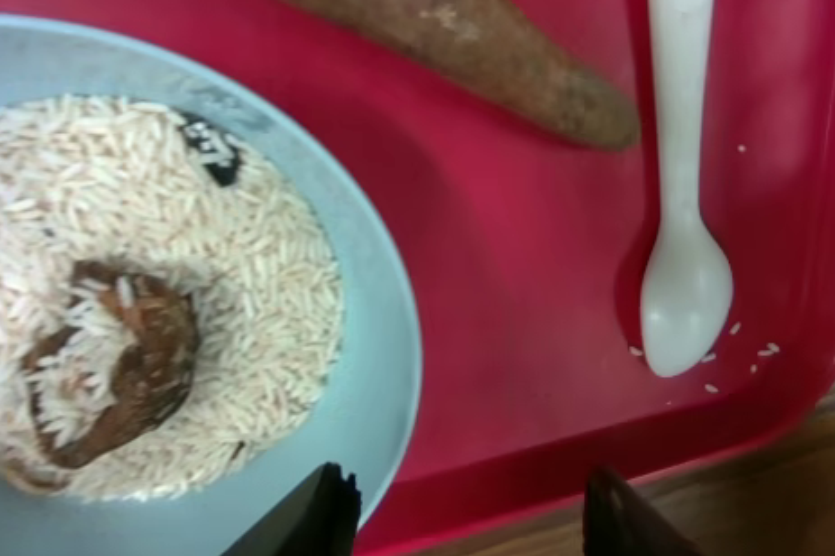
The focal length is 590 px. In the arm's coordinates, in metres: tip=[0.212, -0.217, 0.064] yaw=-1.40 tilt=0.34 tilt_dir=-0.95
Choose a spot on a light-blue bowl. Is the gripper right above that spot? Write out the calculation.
Light-blue bowl: pixel (370, 349)
Where the gripper would land: (385, 329)
Error right in the picture ≈ -0.008 m
Error up in the picture ≈ 0.005 m, after correcting for the viewing angle (in raw pixels, the point is below the landing spot)
Picture right, in the arm's axes = (cos(yaw), sin(yaw)) = (cos(-1.40), sin(-1.40)) = (0.170, -0.985)
Picture up, in the arm's axes = (-sin(yaw), cos(yaw)) = (0.985, 0.170)
Move = error right × picture right + error up × picture up = -0.008 × (0.170, -0.985) + 0.005 × (0.985, 0.170) = (0.004, 0.009) m
Target = tip + move = (0.212, -0.217) + (0.004, 0.009) = (0.216, -0.208) m
Length of the move = √(0.004² + 0.009²) = 0.010 m
Lined up (within 0.02 m)? 0.010 < 0.02, so yes
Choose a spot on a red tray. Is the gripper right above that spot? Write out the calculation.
Red tray: pixel (523, 322)
Where the gripper would land: (385, 329)
Error right in the picture ≈ 0.041 m
Error up in the picture ≈ -0.002 m
Picture right, in the arm's axes = (cos(yaw), sin(yaw)) = (cos(-1.40), sin(-1.40)) = (0.170, -0.985)
Picture up, in the arm's axes = (-sin(yaw), cos(yaw)) = (0.985, 0.170)
Move = error right × picture right + error up × picture up = 0.041 × (0.170, -0.985) + (-0.002) × (0.985, 0.170) = (0.005, -0.041) m
Target = tip + move = (0.212, -0.217) + (0.005, -0.041) = (0.217, -0.258) m
Length of the move = √(0.005² + (-0.041)²) = 0.041 m
Lined up (within 0.02 m)? 0.041 ≥ 0.02, so no
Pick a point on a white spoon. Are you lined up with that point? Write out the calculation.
White spoon: pixel (686, 231)
Where the gripper would land: (385, 329)
Error right in the picture ≈ 0.089 m
Error up in the picture ≈ 0.024 m
Picture right, in the arm's axes = (cos(yaw), sin(yaw)) = (cos(-1.40), sin(-1.40)) = (0.170, -0.985)
Picture up, in the arm's axes = (-sin(yaw), cos(yaw)) = (0.985, 0.170)
Move = error right × picture right + error up × picture up = 0.089 × (0.170, -0.985) + 0.024 × (0.985, 0.170) = (0.039, -0.084) m
Target = tip + move = (0.212, -0.217) + (0.039, -0.084) = (0.251, -0.301) m
Length of the move = √(0.039² + (-0.084)²) = 0.093 m
Lined up (within 0.02 m)? 0.093 ≥ 0.02, so no
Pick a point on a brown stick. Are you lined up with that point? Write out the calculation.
Brown stick: pixel (469, 33)
Where the gripper would land: (385, 329)
Error right in the picture ≈ 0.015 m
Error up in the picture ≈ 0.075 m
Picture right, in the arm's axes = (cos(yaw), sin(yaw)) = (cos(-1.40), sin(-1.40)) = (0.170, -0.985)
Picture up, in the arm's axes = (-sin(yaw), cos(yaw)) = (0.985, 0.170)
Move = error right × picture right + error up × picture up = 0.015 × (0.170, -0.985) + 0.075 × (0.985, 0.170) = (0.076, -0.002) m
Target = tip + move = (0.212, -0.217) + (0.076, -0.002) = (0.288, -0.219) m
Length of the move = √(0.076² + (-0.002)²) = 0.076 m
Lined up (within 0.02 m)? 0.076 ≥ 0.02, so no
